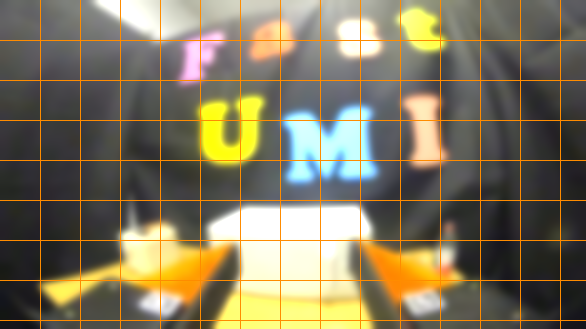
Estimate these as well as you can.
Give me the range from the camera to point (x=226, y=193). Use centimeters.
By my estimate, point (x=226, y=193) is 94.5cm from the camera.

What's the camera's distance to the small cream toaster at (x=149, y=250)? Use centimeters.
From the lens, the small cream toaster at (x=149, y=250) is about 61.1cm away.

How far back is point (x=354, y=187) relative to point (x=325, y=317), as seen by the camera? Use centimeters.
The extra depth of point (x=354, y=187) over point (x=325, y=317) is 38.4cm.

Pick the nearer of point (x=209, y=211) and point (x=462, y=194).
Between point (x=209, y=211) and point (x=462, y=194), the one more in the foreground is point (x=462, y=194).

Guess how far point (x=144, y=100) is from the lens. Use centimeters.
Measured from the camera, point (x=144, y=100) is 109.2cm away.

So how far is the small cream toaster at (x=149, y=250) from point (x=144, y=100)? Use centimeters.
The direct distance between the small cream toaster at (x=149, y=250) and point (x=144, y=100) works out to 93.1cm.

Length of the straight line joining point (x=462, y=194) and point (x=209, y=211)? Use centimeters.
The real-world distance between point (x=462, y=194) and point (x=209, y=211) is approximately 101.3cm.

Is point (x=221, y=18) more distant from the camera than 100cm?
Yes

